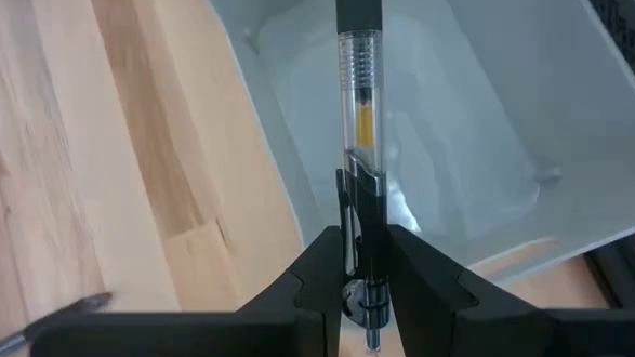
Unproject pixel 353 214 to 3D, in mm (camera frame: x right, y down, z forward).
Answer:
(10, 10, 97)

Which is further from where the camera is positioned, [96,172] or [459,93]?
[96,172]

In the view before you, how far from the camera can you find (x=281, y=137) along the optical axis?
22.1 cm

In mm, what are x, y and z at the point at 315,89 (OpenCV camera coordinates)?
(-1, -57, 223)

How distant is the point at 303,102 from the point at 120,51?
5.50 inches

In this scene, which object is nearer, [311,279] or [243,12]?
[311,279]

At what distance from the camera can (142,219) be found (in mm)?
228

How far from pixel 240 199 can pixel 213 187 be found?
0.020m

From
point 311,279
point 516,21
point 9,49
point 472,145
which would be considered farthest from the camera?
point 9,49

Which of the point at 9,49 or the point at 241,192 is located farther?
the point at 9,49

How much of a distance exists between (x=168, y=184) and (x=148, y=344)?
0.209 meters

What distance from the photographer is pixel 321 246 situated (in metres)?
0.089

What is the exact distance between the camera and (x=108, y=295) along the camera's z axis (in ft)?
0.732

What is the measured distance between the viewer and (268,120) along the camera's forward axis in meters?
0.223

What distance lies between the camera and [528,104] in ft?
0.578

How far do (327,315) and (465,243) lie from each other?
0.159 m

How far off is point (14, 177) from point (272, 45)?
19.9 centimetres

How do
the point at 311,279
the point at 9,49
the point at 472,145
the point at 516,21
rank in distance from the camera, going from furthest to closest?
the point at 9,49, the point at 472,145, the point at 516,21, the point at 311,279

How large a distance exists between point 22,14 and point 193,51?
0.464 ft

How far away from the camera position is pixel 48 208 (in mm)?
239

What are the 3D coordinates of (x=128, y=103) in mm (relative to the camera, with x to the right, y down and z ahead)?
(-129, -52, 243)

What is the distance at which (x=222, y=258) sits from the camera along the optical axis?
0.712 feet

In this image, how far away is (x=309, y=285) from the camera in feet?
0.223
